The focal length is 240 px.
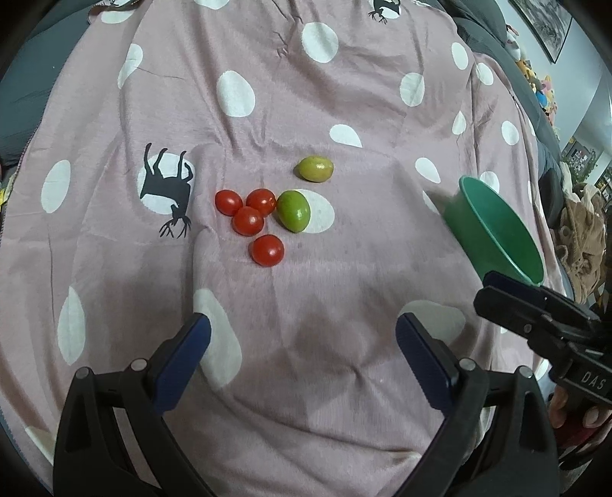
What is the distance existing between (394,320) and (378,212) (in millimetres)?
148

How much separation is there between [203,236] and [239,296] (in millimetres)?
57

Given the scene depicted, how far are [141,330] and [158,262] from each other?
6.5cm

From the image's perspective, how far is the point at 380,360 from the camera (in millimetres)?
149

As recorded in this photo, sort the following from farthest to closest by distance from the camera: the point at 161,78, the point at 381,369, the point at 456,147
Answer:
the point at 456,147 > the point at 161,78 > the point at 381,369

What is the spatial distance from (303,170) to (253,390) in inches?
9.94

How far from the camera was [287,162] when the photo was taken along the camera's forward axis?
305 mm

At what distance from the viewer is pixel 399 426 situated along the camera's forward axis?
13.1 centimetres

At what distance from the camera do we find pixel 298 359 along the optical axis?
149mm

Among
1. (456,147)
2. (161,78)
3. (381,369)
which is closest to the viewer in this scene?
(381,369)

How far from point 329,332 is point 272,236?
0.10 meters

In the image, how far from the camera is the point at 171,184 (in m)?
0.21

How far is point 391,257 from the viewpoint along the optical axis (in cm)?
25.2

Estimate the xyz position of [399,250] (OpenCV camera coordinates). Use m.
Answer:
(0.109, 0.001, 0.259)

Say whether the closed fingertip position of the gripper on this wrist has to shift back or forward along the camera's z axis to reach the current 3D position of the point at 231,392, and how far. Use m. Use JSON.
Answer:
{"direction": "back", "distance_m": 0.019}

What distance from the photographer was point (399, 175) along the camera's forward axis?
1.071 feet

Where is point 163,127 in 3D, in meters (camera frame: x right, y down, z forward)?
(-0.162, -0.139, 0.203)

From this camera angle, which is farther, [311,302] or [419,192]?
[419,192]

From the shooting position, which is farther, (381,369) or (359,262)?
(359,262)

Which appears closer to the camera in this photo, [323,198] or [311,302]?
[311,302]

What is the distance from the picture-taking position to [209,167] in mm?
217

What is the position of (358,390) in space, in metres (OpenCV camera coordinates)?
(0.035, 0.094, 0.134)

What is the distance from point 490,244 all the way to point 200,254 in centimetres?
29.3

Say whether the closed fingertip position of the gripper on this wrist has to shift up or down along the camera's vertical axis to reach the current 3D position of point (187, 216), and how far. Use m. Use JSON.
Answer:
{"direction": "up", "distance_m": 0.068}

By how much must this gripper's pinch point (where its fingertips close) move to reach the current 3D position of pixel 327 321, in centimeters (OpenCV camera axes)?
(1.7, 2.5, 5.7)

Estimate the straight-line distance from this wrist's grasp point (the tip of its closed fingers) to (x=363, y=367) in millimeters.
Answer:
60

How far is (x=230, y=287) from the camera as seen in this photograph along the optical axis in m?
0.18
